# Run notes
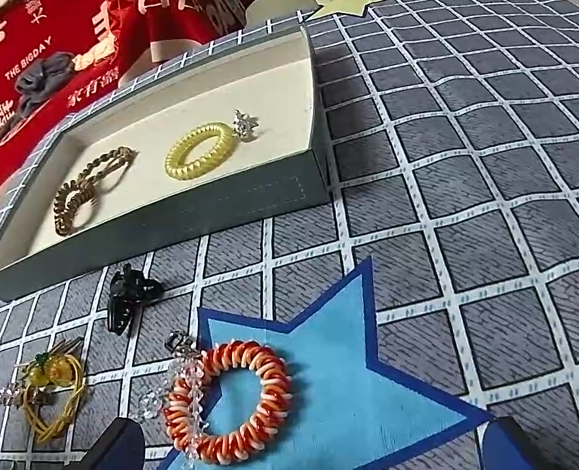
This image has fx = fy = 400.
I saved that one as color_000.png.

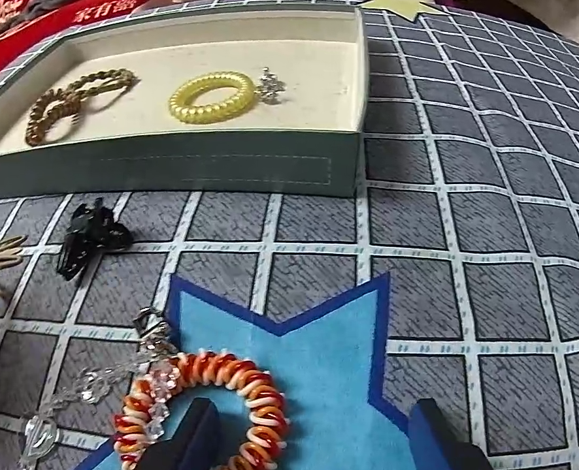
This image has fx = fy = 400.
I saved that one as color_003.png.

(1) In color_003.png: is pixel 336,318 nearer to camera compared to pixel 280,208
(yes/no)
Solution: Yes
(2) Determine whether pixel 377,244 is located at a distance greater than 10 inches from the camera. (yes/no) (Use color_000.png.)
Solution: No
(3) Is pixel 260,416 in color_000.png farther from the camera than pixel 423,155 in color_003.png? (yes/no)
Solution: No
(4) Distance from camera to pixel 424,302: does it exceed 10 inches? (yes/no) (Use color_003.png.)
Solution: No
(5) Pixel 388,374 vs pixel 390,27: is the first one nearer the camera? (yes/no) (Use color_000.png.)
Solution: Yes
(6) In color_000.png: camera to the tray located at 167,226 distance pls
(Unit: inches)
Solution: ~8.8 inches
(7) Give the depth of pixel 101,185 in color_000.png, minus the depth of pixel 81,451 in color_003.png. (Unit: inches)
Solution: 8.4 inches
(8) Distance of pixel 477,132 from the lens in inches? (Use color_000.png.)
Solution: ~8.5 inches
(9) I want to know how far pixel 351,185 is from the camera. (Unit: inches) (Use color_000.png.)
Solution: ~8.6 inches
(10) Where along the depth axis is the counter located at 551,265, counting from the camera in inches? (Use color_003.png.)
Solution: ~6.1 inches
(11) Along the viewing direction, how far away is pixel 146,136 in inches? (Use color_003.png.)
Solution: ~6.6 inches
